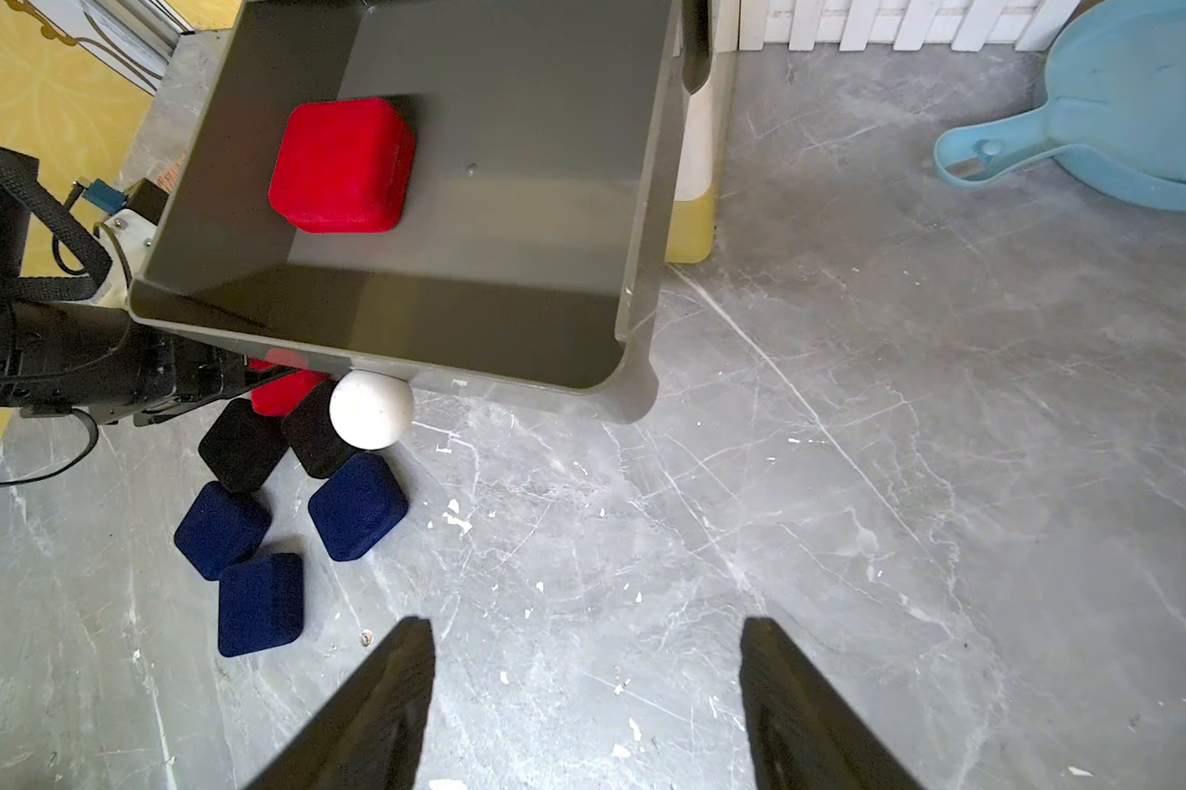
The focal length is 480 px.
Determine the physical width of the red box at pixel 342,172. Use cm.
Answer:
6.2cm
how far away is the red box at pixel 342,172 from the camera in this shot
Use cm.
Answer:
21.5cm
